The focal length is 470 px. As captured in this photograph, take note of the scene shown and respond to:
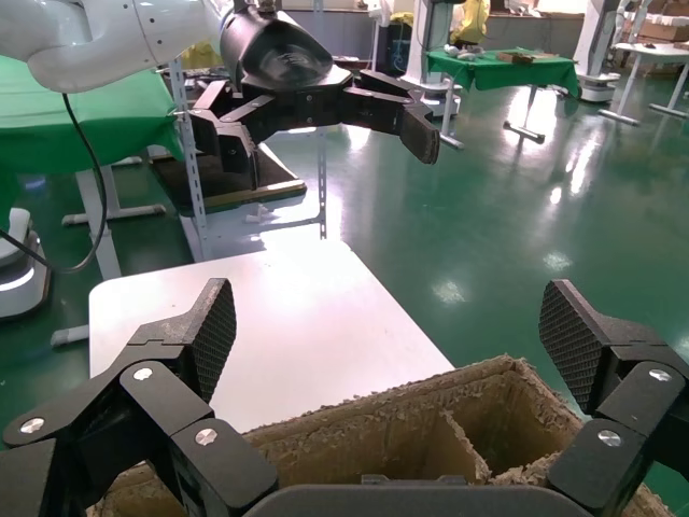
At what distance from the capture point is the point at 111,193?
243.0 cm

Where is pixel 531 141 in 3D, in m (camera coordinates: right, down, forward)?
(1.609, -1.005, 4.000)

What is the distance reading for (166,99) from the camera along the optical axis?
1477mm

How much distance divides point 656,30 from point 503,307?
5.702 m

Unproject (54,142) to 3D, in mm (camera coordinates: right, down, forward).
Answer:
(-779, -311, 1276)

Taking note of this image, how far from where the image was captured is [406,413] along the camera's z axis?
42.7cm

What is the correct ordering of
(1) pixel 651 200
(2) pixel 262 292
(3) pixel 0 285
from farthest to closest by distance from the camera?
(1) pixel 651 200
(3) pixel 0 285
(2) pixel 262 292

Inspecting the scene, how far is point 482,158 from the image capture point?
3618 mm

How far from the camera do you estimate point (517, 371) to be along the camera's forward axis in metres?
0.457

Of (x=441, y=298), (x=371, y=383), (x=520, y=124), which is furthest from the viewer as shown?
(x=520, y=124)

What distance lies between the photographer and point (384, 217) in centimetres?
277.9

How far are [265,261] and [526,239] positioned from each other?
1.922 meters

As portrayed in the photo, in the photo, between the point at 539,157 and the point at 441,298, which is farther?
the point at 539,157

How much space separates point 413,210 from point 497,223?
502mm

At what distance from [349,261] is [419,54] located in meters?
3.907

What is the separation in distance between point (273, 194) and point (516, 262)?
1.302m

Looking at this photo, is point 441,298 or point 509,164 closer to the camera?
point 441,298

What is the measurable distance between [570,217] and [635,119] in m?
2.685

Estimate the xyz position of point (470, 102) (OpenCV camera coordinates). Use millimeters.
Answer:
(1354, -1663, 4995)

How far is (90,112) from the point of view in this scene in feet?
4.402

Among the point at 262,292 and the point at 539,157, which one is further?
the point at 539,157

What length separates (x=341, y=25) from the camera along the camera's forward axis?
19.591 feet

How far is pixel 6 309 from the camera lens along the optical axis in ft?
5.818
